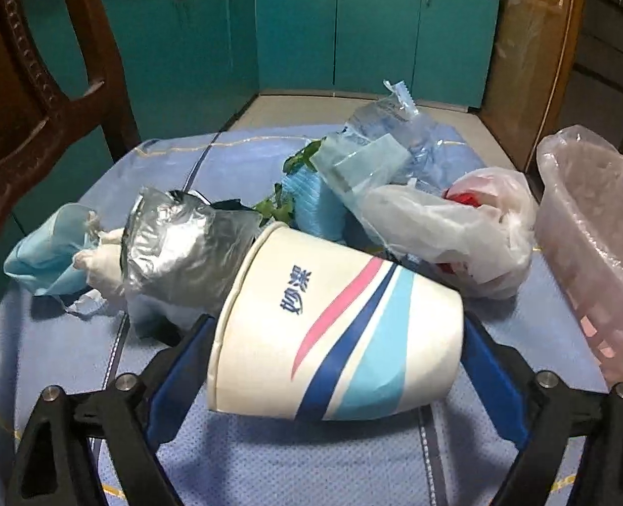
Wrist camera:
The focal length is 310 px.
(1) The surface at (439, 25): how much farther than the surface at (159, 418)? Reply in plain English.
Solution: Roughly 110.3 cm farther from the camera.
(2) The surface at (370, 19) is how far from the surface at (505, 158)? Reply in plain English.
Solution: It's about 95.4 cm.
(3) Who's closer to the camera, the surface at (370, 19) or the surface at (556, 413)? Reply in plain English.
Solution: The surface at (556, 413) sits closer.
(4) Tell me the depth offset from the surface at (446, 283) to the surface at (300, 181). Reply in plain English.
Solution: Depth difference is 3.8 cm.
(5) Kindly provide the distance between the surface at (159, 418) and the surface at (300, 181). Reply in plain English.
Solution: 16.7 cm
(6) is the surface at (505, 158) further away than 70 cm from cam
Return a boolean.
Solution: True
